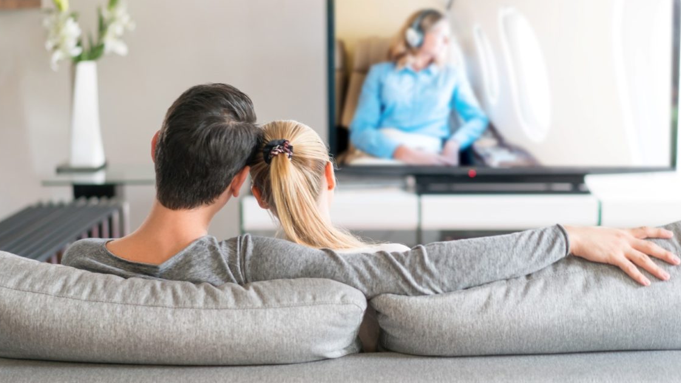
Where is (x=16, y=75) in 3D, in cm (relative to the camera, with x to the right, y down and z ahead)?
(-155, -55, 412)

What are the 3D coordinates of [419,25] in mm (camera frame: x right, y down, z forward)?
(342, -716, 3743)

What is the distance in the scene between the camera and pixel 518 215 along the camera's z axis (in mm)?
3652

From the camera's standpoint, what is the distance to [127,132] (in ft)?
13.6

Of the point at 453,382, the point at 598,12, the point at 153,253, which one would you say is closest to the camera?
the point at 453,382

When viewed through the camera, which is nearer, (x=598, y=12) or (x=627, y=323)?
(x=627, y=323)

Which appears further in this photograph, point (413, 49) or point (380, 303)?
point (413, 49)

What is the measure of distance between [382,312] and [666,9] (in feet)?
9.42

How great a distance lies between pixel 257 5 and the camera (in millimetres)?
4035

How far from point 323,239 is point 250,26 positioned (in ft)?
8.82

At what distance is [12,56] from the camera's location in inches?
162

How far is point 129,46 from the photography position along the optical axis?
4088 mm

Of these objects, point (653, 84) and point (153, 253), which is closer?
point (153, 253)

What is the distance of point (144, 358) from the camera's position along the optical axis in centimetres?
122

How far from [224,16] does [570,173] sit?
68.3 inches

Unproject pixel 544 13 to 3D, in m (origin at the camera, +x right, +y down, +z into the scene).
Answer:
(0.87, -0.76, 3.71)

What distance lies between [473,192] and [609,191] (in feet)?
1.95

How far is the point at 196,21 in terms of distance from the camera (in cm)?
406

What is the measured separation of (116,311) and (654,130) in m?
3.07

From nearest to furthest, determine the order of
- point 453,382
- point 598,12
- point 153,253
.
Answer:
1. point 453,382
2. point 153,253
3. point 598,12

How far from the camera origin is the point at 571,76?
12.3 feet

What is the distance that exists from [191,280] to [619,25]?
9.37 ft

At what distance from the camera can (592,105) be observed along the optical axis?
12.3ft
